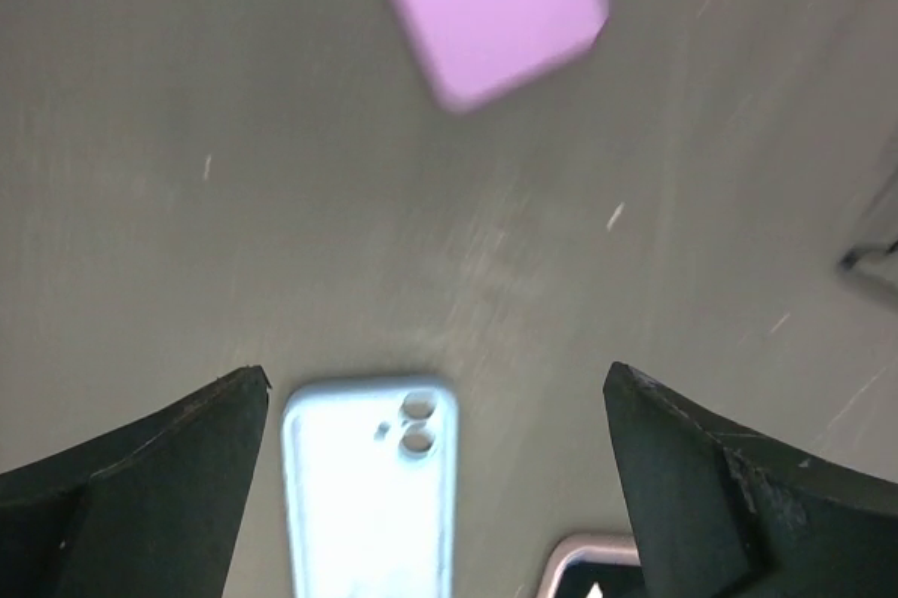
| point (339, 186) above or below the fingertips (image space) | Above |
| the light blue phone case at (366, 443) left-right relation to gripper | Left |
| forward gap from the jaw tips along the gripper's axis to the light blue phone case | 4.3 centimetres |
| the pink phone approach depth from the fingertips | 13.8 centimetres |
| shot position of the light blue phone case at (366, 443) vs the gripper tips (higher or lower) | Lower |
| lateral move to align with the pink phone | Right by 2.1 centimetres |
